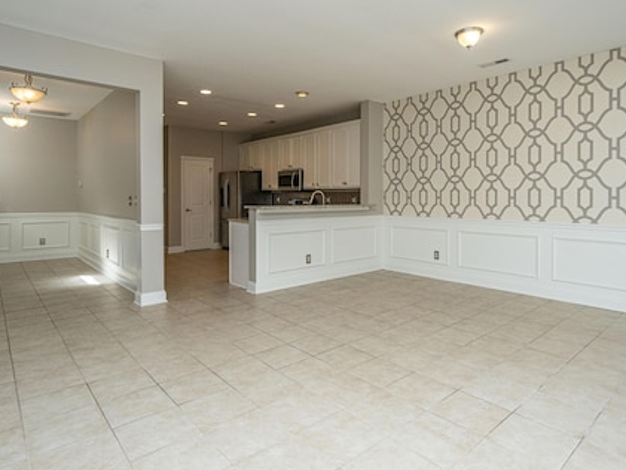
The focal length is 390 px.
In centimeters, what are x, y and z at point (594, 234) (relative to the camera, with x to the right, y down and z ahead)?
(310, -2, 415)

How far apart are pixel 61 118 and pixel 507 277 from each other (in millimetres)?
8247

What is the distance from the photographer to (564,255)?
4408 mm

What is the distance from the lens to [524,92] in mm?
4610

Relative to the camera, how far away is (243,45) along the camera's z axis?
398 cm

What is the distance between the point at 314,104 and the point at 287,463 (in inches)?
227

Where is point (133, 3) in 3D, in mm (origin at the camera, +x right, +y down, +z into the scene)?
(-1430, -1862, 3143)

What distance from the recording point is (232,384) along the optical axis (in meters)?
2.60

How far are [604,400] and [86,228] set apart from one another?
25.6 ft

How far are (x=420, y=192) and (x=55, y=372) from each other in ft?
16.1

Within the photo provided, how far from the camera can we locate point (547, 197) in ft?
14.8

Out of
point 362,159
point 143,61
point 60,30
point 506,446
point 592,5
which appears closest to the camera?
point 506,446

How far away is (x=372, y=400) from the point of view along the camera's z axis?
2349 millimetres

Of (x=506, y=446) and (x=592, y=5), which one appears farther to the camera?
(x=592, y=5)

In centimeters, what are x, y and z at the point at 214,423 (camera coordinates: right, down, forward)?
(-51, 99, 217)

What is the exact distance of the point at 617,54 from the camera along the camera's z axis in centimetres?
383

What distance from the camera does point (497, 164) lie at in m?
4.96

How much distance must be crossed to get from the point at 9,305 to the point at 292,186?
190 inches

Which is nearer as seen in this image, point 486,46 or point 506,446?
point 506,446

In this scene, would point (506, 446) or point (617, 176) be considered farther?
point (617, 176)

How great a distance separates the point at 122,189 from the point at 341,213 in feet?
10.1

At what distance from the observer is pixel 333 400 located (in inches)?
92.9

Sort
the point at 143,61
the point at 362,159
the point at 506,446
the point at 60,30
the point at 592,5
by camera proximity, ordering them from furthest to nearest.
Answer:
the point at 362,159
the point at 143,61
the point at 60,30
the point at 592,5
the point at 506,446
